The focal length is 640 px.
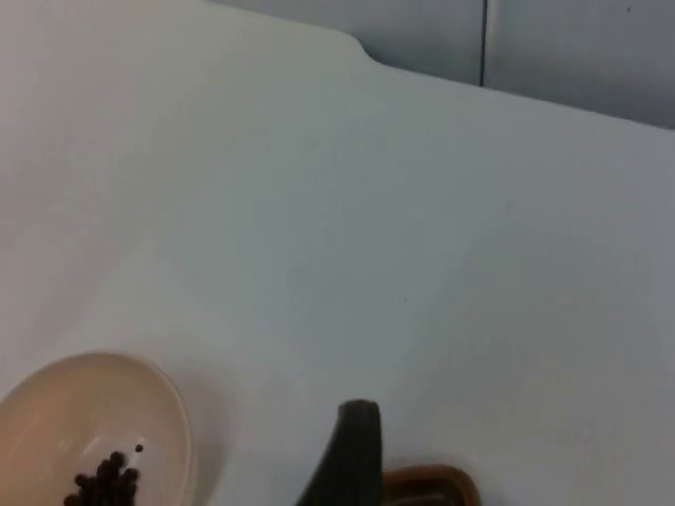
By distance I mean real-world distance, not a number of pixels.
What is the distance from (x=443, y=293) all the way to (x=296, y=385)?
127 mm

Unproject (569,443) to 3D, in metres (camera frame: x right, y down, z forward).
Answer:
(0.147, 0.109, 0.410)

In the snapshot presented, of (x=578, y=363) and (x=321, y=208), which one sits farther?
(x=321, y=208)

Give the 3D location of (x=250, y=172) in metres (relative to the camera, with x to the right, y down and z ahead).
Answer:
(-0.076, -0.087, 0.566)

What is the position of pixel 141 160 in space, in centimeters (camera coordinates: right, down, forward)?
(-17.8, -10.2, 59.3)

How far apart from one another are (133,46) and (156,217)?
23.0 centimetres

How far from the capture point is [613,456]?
402mm

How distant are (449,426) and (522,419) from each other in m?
0.047

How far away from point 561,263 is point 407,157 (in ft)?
0.512

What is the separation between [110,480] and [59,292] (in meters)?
0.173

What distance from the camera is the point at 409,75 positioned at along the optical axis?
59.4cm

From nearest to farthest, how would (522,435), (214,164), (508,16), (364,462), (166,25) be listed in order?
(364,462) → (522,435) → (508,16) → (214,164) → (166,25)

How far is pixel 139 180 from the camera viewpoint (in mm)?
581

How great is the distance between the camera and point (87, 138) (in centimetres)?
61.8

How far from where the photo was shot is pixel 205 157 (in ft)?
1.912

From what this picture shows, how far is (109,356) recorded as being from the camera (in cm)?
41.2

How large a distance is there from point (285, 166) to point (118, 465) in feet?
0.905

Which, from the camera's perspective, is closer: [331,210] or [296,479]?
[296,479]

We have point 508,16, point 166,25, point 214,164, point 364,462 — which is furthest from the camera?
point 166,25

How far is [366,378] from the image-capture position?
45.3cm

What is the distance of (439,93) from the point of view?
22.71 inches

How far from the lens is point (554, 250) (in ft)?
1.576
